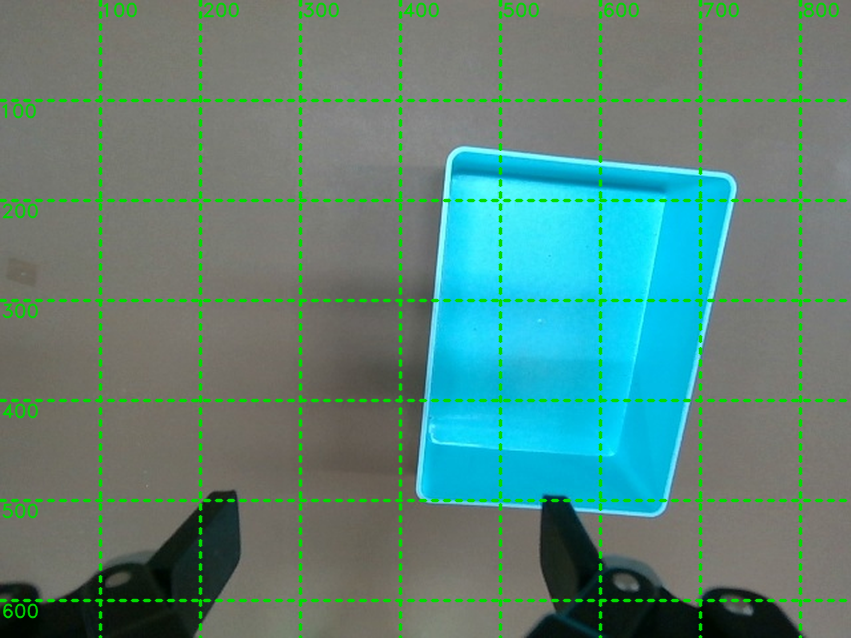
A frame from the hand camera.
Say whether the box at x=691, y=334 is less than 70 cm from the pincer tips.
Yes.
